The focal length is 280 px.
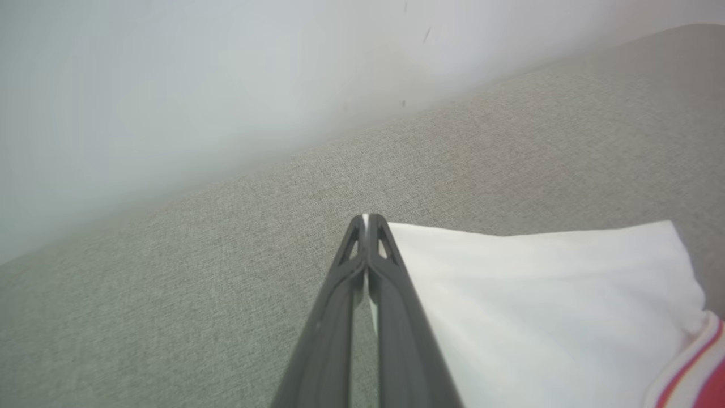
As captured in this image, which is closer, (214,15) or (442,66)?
(214,15)

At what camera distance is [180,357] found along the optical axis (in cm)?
14.2

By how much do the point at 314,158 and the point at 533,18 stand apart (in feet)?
1.359

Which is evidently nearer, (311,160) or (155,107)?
(311,160)

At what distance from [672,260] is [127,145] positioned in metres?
0.501

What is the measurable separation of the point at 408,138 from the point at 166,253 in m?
0.207

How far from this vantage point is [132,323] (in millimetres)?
154

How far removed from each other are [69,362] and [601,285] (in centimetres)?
31.6

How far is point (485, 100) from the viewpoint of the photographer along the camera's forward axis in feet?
0.921

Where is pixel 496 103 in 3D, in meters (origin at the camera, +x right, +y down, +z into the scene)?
(0.134, -0.116, 0.277)

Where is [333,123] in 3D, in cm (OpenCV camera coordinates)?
(-4.5, -13.3, 39.1)

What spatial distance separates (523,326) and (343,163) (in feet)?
0.557

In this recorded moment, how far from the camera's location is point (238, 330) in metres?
0.149

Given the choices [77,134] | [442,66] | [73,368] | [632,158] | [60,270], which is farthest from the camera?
[442,66]

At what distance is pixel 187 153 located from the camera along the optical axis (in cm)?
33.4

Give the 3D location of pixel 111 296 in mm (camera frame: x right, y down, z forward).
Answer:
(-159, 50, 164)

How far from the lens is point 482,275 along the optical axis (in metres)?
0.170

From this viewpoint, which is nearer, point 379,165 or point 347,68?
point 379,165

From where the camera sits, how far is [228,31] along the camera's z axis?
0.264m

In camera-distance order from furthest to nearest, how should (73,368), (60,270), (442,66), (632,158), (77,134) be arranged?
(442,66)
(77,134)
(632,158)
(60,270)
(73,368)

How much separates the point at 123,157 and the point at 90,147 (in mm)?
31

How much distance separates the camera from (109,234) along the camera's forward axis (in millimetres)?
197

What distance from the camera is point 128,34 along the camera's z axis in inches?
9.14
